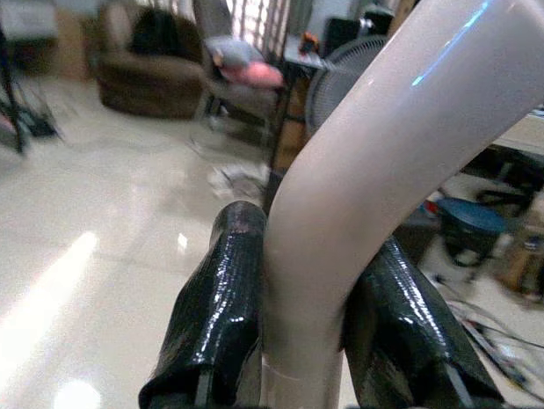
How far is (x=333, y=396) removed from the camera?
0.10 m

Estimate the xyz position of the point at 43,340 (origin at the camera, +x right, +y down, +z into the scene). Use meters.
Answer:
(-0.556, 0.331, 0.868)

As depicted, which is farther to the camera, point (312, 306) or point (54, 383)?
point (54, 383)

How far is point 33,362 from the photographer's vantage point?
2.715 feet

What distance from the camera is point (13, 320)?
0.89 metres

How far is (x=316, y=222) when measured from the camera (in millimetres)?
64

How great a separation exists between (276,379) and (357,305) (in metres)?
0.03

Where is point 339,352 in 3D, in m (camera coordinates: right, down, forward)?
(0.015, 0.033, 0.081)

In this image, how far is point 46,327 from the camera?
895mm

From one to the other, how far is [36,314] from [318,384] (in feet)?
3.49

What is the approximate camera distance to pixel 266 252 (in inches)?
2.95

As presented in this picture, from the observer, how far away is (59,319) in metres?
0.92

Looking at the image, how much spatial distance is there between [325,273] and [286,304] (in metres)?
0.01

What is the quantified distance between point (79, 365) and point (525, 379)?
1215 mm

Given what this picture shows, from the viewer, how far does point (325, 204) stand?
64 mm

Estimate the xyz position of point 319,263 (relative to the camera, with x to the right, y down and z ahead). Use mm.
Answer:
(9, 11, 65)

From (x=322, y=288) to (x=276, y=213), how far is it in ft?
0.06

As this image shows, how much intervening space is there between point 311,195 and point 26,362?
1018 millimetres

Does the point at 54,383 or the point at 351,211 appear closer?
the point at 351,211

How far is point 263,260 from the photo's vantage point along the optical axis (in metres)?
0.07
